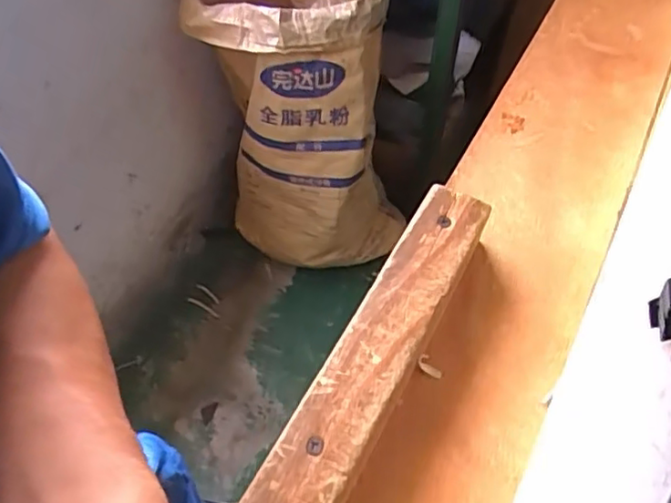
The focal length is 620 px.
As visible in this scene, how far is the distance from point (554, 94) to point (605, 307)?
211mm

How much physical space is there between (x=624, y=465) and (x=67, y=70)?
925mm

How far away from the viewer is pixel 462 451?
0.348 meters

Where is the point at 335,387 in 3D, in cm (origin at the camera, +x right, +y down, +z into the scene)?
(-0.1, 6.7, 32.0)

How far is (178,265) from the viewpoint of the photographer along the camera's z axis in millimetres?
1542

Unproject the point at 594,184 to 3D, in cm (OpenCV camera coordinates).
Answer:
(18.0, -4.8, 43.8)

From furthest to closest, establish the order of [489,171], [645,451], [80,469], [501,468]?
1. [489,171]
2. [501,468]
3. [645,451]
4. [80,469]

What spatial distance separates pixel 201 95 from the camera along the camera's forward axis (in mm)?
1264

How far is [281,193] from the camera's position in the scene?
1.283 m

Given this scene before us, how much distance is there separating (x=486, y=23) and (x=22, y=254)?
1287mm

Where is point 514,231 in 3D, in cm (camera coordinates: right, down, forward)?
(11.8, -1.4, 41.7)

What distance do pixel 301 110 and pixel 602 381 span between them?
86.9 centimetres

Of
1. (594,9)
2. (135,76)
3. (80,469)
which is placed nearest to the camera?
(80,469)

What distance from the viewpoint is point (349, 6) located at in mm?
998

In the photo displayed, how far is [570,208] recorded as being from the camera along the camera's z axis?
1.408 ft

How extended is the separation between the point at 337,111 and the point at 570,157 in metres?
0.716

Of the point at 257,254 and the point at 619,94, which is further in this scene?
the point at 257,254

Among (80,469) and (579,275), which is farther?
(579,275)

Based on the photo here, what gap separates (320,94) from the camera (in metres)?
1.077

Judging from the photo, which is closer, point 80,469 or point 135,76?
point 80,469

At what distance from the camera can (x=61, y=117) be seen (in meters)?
0.968

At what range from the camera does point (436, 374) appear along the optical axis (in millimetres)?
365

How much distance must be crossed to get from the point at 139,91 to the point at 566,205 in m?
0.873
